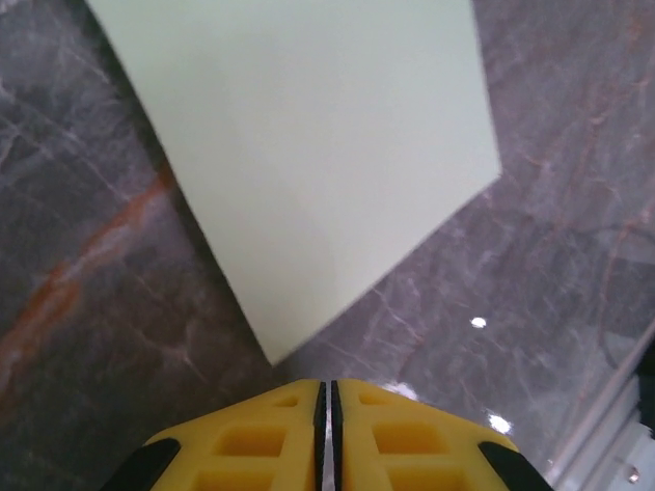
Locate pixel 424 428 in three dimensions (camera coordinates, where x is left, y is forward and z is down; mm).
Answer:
(-16, 69, 31)

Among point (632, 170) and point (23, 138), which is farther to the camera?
point (632, 170)

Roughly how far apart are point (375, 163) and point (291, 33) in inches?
1.38

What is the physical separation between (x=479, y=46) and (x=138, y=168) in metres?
0.10

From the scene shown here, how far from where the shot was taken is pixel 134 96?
6.9cm

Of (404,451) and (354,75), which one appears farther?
(354,75)

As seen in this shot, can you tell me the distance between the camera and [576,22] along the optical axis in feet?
0.47

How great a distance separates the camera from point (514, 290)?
149 mm

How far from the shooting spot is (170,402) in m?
0.08

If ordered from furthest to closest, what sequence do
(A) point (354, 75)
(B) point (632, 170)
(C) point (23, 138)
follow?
(B) point (632, 170) > (A) point (354, 75) > (C) point (23, 138)

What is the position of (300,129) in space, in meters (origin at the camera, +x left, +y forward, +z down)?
(0.006, 0.088, -0.025)

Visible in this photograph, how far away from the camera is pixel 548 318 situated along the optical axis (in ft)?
0.55

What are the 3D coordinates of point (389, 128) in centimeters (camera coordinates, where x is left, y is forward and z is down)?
(-1.6, 10.2, -2.9)

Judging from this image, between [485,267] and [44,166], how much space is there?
0.12 m

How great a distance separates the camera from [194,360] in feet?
0.27

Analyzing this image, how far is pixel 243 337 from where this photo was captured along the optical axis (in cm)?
8.9

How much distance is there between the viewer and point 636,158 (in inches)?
7.53

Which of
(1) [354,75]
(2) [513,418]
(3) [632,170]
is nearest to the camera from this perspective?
(1) [354,75]

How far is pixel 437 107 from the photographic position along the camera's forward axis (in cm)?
11.1

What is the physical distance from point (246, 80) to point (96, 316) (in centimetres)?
5.2

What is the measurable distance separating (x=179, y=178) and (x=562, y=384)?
0.19m

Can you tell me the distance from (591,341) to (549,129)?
113 millimetres

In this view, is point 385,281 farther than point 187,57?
Yes
